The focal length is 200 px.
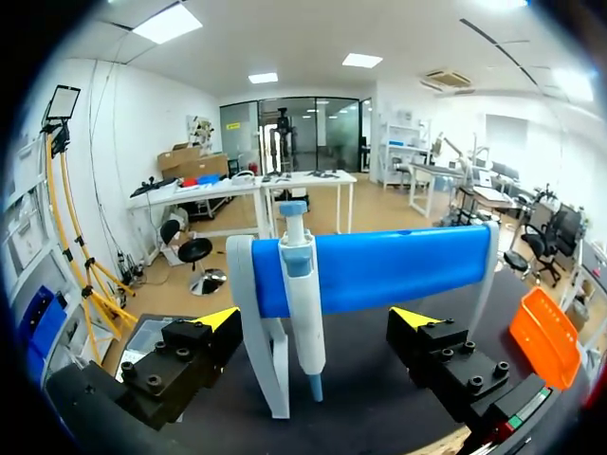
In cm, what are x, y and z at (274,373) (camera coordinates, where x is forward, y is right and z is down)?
(18.5, -4.4, 15.1)

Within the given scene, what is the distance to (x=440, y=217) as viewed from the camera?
276.5 centimetres

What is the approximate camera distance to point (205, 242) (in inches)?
59.52

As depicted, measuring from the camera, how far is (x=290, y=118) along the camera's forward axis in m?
4.793

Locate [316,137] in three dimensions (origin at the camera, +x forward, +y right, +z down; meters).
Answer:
(5.123, 0.065, -2.772)

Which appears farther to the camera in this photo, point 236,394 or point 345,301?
point 236,394

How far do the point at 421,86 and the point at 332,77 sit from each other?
83.03 inches

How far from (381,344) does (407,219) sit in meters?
2.694

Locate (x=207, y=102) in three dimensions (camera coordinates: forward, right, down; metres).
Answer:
(3.578, -2.597, -3.286)

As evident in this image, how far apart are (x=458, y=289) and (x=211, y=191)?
5.615ft

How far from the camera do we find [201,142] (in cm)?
355.2

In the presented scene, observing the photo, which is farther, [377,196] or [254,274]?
[377,196]

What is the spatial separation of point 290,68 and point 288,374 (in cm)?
450.2

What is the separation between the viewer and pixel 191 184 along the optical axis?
1.608m

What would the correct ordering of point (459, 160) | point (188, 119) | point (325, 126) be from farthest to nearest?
point (325, 126), point (188, 119), point (459, 160)

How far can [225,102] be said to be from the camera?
4.298 meters

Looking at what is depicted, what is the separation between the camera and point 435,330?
0.208 feet

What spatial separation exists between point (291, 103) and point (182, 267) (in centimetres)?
494.9

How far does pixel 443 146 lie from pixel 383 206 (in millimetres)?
1409

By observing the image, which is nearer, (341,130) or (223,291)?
(223,291)

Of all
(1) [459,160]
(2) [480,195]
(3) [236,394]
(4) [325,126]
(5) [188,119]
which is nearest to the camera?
(3) [236,394]

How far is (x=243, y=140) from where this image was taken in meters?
4.921

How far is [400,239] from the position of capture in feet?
0.536
